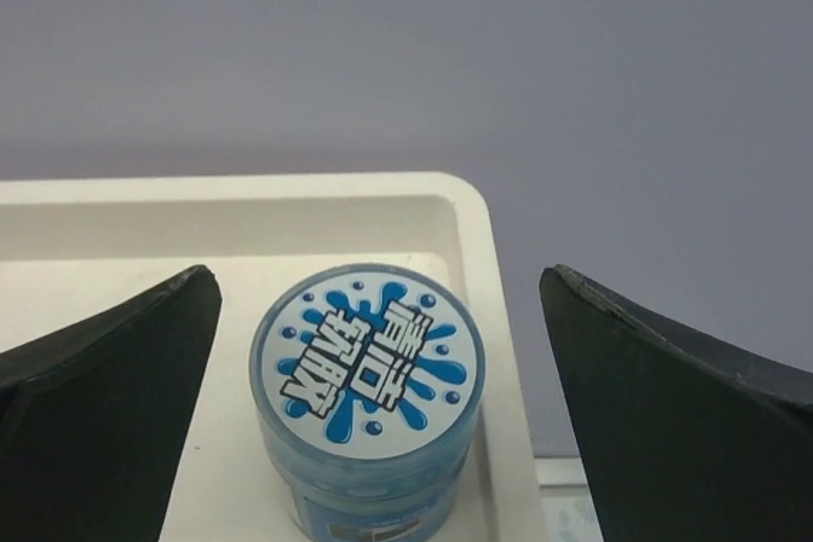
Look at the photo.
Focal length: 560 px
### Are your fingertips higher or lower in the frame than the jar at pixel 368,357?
Higher.

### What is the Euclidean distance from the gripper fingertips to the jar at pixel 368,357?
0.8 in.

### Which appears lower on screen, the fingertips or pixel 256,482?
Pixel 256,482.

